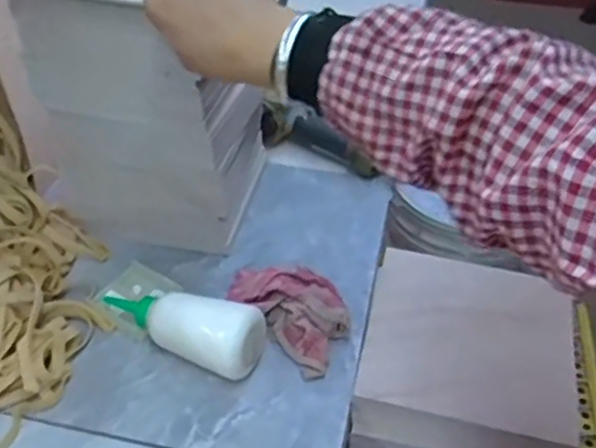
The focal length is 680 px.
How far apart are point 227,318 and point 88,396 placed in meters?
0.14

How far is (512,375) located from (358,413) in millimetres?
145

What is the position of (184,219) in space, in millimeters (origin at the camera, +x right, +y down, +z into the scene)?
(-118, -5, 701)

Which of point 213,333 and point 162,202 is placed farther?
point 162,202

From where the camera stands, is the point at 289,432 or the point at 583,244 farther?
the point at 289,432

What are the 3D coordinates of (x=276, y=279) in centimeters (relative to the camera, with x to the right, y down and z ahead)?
(-2.0, 5.2, 63.3)

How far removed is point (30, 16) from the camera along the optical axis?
57.4 cm

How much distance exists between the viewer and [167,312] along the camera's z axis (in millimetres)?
608

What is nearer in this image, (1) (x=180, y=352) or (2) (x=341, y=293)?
(1) (x=180, y=352)

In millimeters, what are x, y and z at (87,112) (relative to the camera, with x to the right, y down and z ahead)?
(-199, -105, 637)

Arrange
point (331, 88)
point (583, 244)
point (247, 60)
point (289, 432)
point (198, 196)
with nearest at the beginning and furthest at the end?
point (583, 244) < point (331, 88) < point (247, 60) < point (289, 432) < point (198, 196)

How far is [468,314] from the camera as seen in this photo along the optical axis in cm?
65.9

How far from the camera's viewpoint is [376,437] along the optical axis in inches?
23.37

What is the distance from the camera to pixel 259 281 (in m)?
0.64

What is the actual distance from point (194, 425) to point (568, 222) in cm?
38.8

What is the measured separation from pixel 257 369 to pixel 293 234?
18.8 centimetres

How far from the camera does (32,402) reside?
0.58 meters

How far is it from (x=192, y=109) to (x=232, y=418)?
27.1cm

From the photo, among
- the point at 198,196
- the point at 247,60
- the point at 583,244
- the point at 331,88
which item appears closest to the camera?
the point at 583,244

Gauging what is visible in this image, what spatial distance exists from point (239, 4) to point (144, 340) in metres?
0.33

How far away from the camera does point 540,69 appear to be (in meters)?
0.32

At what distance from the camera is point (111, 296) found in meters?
0.65

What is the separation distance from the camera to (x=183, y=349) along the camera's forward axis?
0.60 meters
